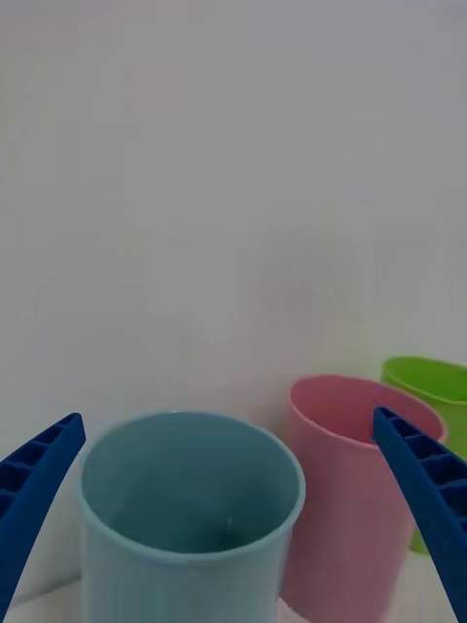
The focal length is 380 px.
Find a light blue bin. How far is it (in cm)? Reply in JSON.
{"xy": [164, 518], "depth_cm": 37.2}
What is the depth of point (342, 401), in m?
0.490
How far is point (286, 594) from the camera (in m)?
0.420
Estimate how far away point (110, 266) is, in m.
0.354
